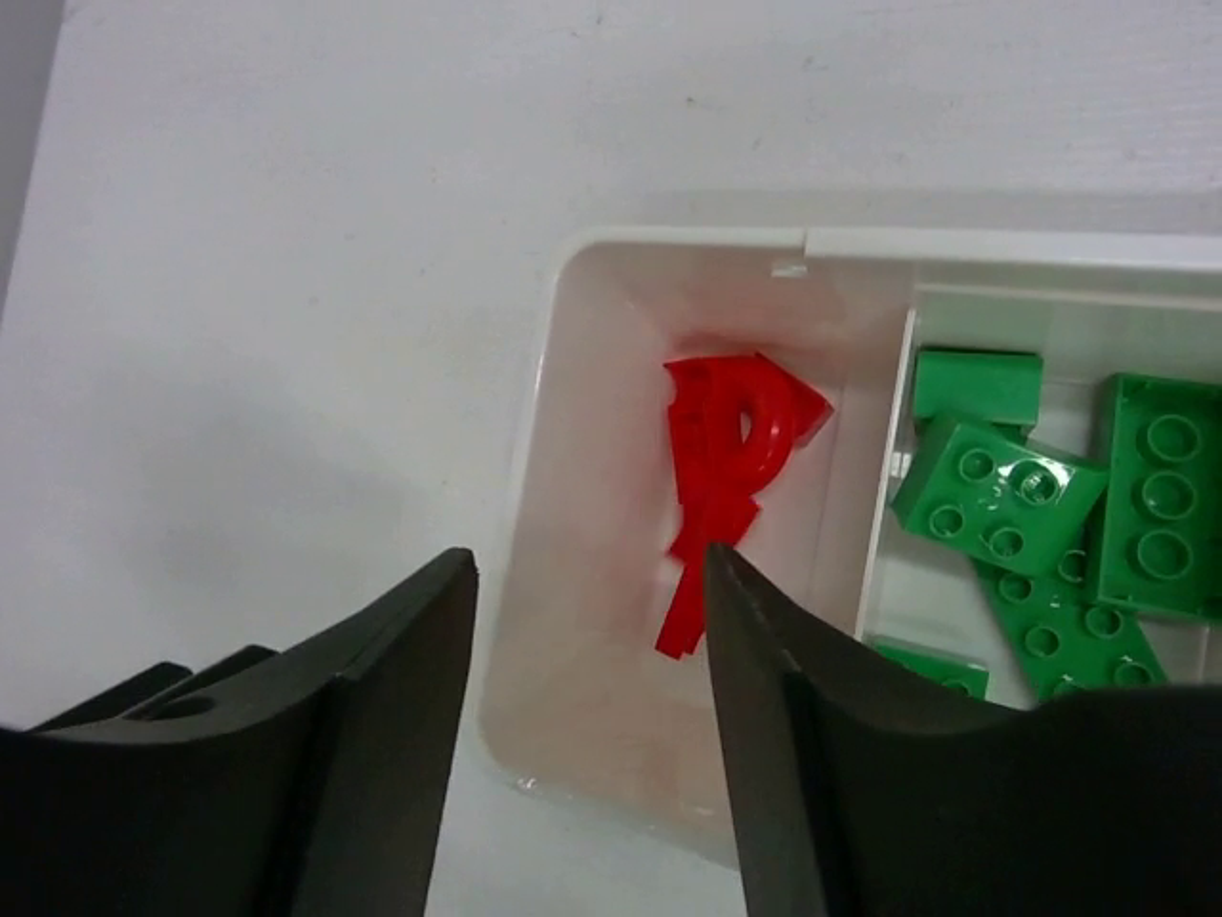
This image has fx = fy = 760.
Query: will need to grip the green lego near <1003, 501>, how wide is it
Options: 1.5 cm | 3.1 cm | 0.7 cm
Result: 3.1 cm
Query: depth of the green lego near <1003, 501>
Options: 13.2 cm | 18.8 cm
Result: 18.8 cm
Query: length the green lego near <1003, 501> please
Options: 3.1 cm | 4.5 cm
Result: 4.5 cm
